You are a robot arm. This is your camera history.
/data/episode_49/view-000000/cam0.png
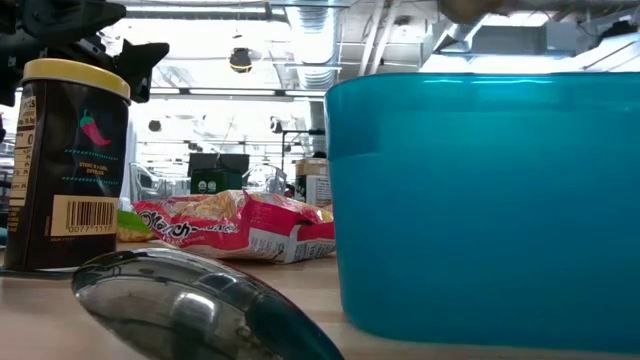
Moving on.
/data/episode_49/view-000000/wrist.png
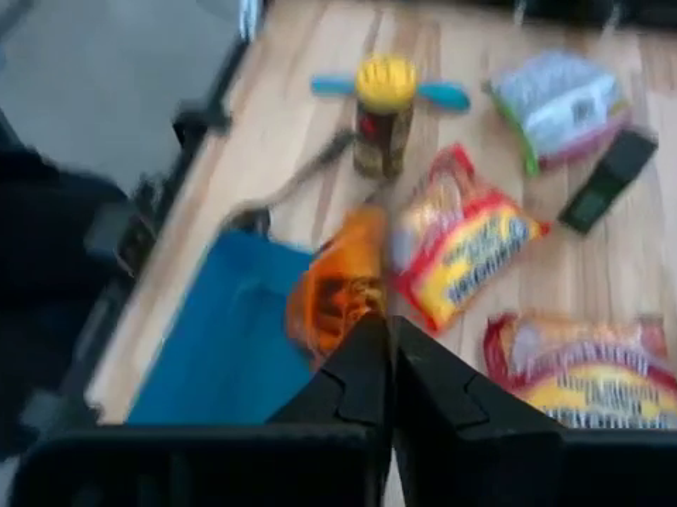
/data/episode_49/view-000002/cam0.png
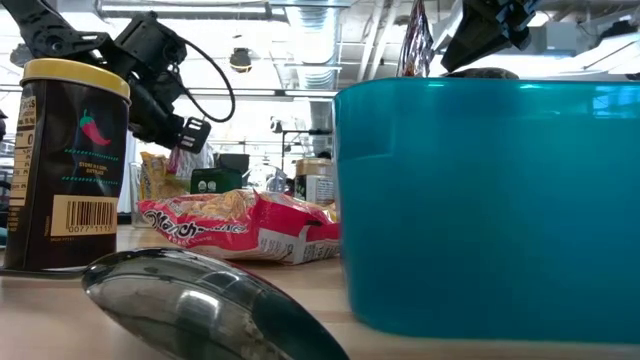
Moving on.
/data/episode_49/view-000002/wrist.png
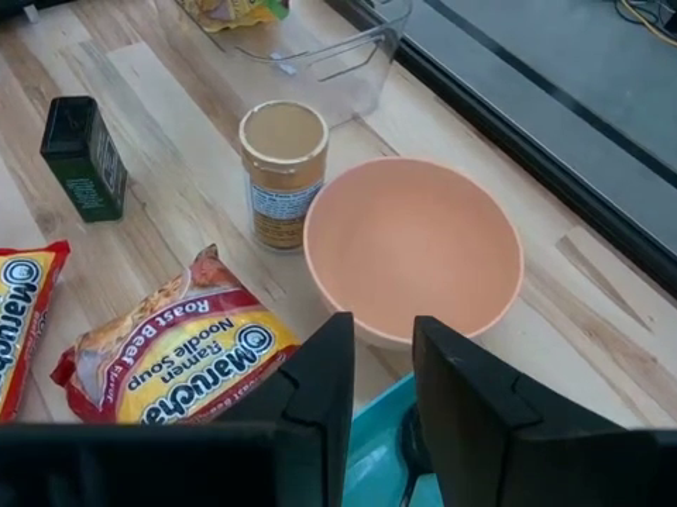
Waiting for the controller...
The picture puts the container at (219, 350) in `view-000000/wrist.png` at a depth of 365 millimeters.
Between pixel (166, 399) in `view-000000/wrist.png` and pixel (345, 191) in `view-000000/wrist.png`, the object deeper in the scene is pixel (345, 191) in `view-000000/wrist.png`.
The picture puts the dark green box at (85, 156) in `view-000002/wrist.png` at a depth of 317 millimeters.
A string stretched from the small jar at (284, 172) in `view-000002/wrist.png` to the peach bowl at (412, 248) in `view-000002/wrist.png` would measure 134 millimeters.
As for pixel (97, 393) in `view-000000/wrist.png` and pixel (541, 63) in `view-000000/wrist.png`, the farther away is pixel (541, 63) in `view-000000/wrist.png`.
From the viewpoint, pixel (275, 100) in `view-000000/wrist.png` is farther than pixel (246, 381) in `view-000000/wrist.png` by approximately 148 millimeters.
